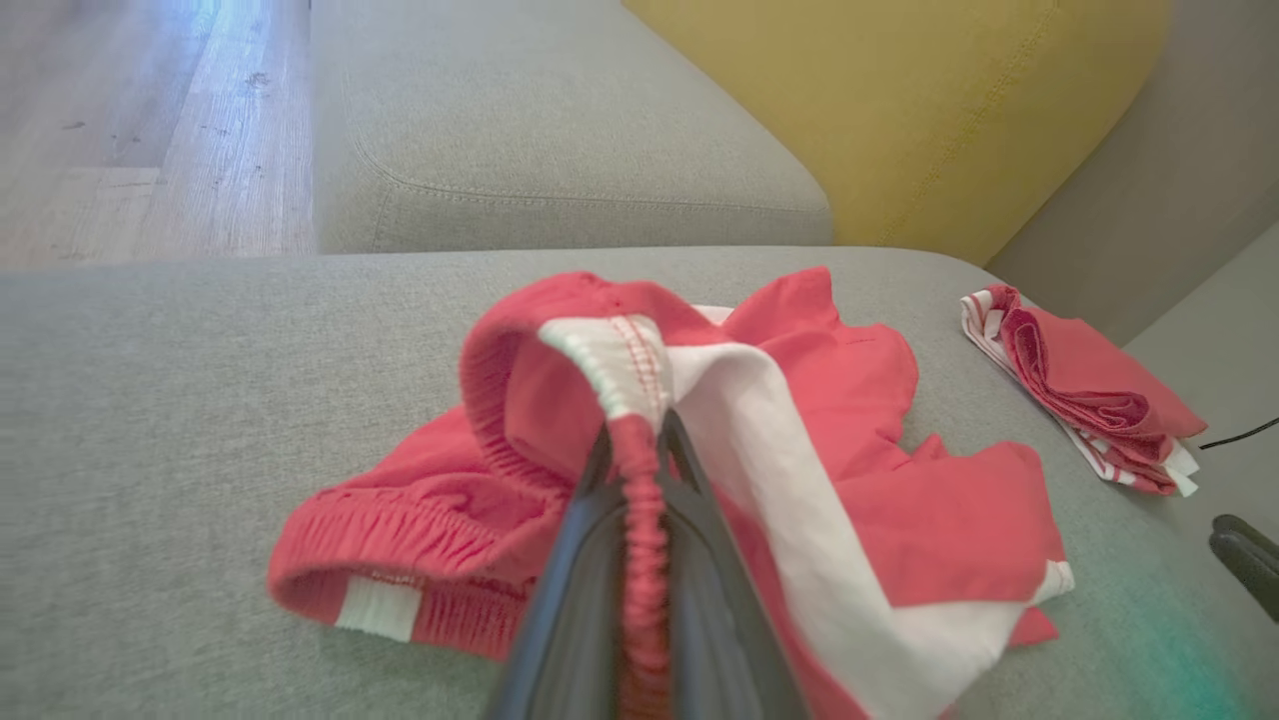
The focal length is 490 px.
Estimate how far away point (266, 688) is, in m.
0.12
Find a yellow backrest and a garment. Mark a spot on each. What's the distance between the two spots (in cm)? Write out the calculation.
Yellow backrest: at (939, 103), depth ≈ 53.6 cm
Garment: at (1121, 416), depth ≈ 28.8 cm
Gap in the image plane ≈ 33.7 cm
Depth gap = 53.6 - 28.8 = 24.8 cm
Distance = sqrt(gap in the image plane^2 + depth gap^2) = sqrt(33.7^2 + 24.8^2) = 41.8 cm
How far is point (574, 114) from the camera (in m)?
0.47
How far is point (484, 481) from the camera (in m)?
0.13
